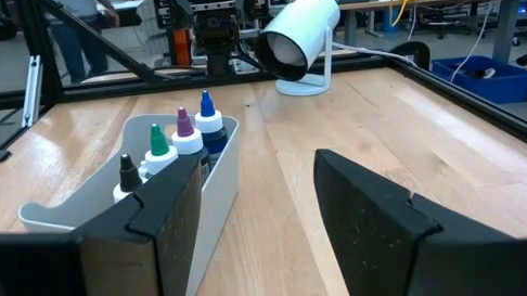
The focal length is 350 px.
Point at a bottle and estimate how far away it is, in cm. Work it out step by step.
Location: (188, 143)
Opposite edges: (178, 152), (201, 141)
Apparent size = sqrt((201 - 178)^2 + (152 - 141)^2) = 25 px
Actual size: about 2.2 cm
Distance = focal length * actual size / apparent size = 350 * 2.2 / 25 = 30.8 cm
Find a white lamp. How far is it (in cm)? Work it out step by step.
Location: (294, 36)
Opposite edges: (259, 36), (330, 46)
Apparent size = sqrt((330 - 259)^2 + (46 - 36)^2) = 72 px
Actual size: about 11.9 cm
Distance = focal length * actual size / apparent size = 350 * 11.9 / 72 = 57.8 cm
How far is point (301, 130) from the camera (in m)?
0.496
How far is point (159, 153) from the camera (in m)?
0.272
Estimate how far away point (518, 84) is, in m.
2.115
